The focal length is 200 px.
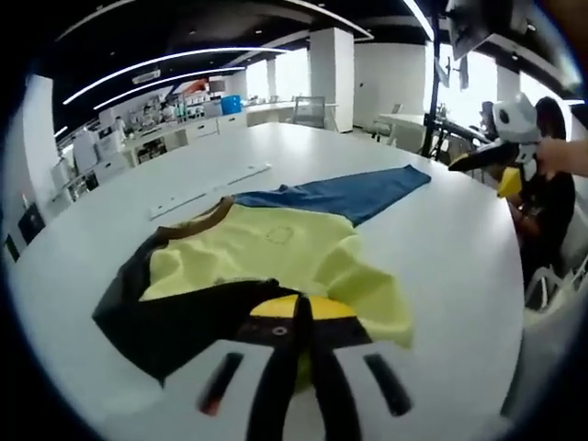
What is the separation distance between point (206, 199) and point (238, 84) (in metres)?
7.497

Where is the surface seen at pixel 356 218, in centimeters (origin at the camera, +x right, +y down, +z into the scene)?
(8.2, 0.3, 27.9)

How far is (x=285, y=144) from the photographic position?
0.603 metres

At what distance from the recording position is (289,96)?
4906 mm

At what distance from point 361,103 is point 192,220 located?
200.23 inches

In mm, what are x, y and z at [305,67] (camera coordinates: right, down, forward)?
(113, -4082, 4150)

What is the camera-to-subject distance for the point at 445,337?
0.123 meters

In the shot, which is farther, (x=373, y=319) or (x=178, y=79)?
(x=178, y=79)

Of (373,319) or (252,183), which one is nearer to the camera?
(373,319)

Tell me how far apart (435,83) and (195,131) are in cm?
224.4

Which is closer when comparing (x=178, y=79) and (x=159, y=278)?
(x=159, y=278)

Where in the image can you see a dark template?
[156, 322]

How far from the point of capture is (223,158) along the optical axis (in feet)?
1.716

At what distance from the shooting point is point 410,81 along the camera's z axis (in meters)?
3.035

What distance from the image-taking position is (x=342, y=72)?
10.542ft

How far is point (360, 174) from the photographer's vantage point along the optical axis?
1.343ft

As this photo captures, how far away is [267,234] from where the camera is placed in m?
0.252

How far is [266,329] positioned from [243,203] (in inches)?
9.98
